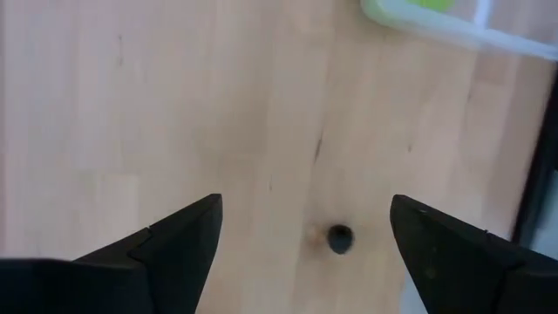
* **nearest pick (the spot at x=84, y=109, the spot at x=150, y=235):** The spot at x=150, y=235.
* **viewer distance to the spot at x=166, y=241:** 70mm.
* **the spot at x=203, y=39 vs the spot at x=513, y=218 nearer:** The spot at x=203, y=39.
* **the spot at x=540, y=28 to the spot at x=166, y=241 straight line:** 374mm.
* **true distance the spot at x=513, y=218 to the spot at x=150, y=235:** 370mm.
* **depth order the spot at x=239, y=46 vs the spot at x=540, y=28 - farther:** The spot at x=540, y=28.
